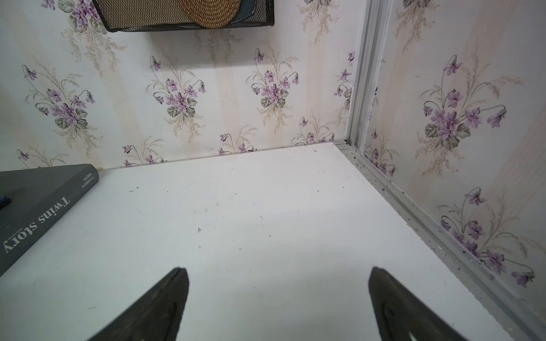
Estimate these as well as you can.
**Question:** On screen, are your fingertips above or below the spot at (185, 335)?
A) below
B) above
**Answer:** B

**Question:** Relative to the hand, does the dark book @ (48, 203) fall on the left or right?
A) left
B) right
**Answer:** A

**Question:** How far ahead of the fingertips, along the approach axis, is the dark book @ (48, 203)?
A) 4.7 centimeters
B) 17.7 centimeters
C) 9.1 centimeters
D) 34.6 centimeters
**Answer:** B

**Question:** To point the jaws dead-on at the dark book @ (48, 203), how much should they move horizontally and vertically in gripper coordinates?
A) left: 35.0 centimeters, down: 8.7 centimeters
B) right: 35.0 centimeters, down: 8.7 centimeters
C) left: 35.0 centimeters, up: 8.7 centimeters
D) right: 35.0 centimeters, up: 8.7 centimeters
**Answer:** A

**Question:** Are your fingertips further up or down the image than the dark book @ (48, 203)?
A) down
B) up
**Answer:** A

